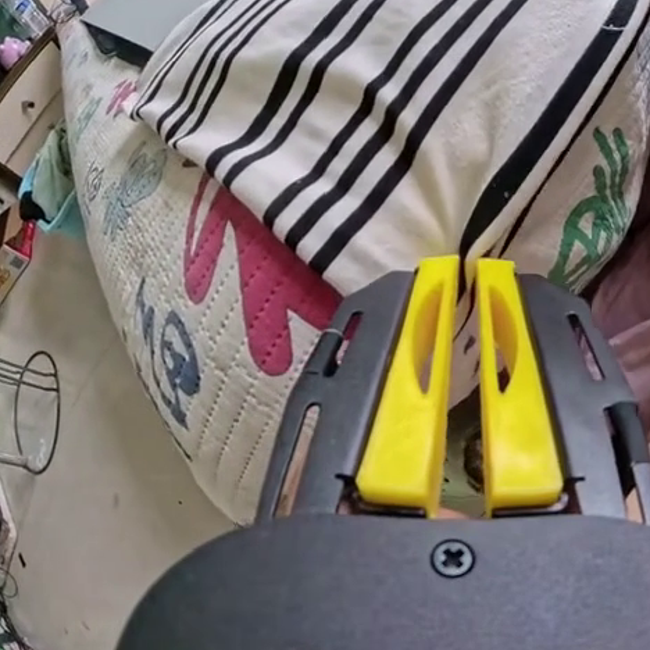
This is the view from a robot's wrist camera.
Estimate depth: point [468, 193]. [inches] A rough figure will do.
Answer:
6in
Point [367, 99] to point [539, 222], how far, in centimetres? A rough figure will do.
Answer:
13cm
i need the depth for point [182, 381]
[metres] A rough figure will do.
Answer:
0.22m
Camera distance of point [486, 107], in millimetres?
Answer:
144mm
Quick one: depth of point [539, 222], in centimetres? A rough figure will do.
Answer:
20cm
